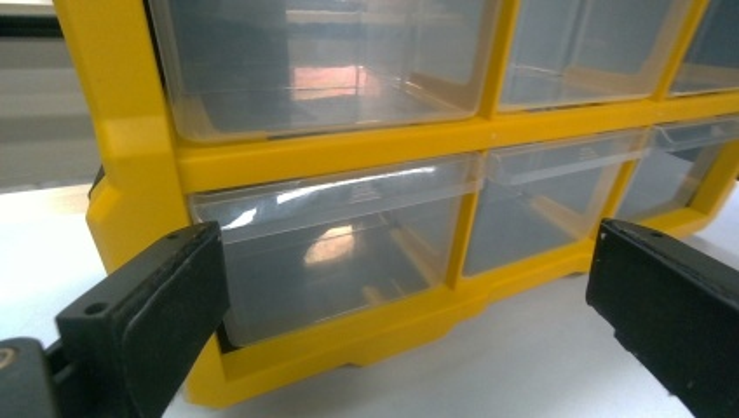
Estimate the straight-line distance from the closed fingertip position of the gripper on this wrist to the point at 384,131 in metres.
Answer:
0.05

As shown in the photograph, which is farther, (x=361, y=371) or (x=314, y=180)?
(x=361, y=371)

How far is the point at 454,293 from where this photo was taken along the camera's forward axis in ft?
0.67

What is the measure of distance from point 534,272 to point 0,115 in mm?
1449

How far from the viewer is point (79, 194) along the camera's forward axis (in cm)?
31.7

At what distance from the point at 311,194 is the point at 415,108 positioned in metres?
0.05

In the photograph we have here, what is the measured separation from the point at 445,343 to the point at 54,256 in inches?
10.03

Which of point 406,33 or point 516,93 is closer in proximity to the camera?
point 406,33

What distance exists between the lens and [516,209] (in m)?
0.21

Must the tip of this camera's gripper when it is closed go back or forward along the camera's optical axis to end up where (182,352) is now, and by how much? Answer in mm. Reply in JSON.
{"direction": "back", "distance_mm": 42}

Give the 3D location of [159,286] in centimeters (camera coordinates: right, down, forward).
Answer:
(-3.7, 1.4, 6.6)

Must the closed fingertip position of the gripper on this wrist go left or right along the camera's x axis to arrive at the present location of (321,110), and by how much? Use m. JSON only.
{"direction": "left", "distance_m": 0.026}

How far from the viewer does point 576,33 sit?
0.17 m

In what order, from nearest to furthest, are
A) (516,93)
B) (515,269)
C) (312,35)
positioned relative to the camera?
(312,35), (516,93), (515,269)

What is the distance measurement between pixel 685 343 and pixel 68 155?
4.980 ft

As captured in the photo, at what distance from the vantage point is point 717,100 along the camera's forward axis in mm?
229

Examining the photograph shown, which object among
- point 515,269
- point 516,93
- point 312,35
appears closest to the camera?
point 312,35

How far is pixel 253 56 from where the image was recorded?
117 mm

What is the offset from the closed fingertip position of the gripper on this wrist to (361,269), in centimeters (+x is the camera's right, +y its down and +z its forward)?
(-1.3, 2.1, 6.6)

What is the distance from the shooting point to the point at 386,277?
18.8 cm

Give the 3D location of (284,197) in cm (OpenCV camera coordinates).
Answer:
(-2.9, -0.4, 12.8)

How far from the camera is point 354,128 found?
0.454ft

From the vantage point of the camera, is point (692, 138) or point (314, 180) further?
point (692, 138)

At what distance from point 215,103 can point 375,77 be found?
55 millimetres

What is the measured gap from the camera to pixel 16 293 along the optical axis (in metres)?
0.22

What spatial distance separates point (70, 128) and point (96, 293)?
1.43m

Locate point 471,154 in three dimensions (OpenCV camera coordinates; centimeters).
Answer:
(4.3, -2.4, 16.2)
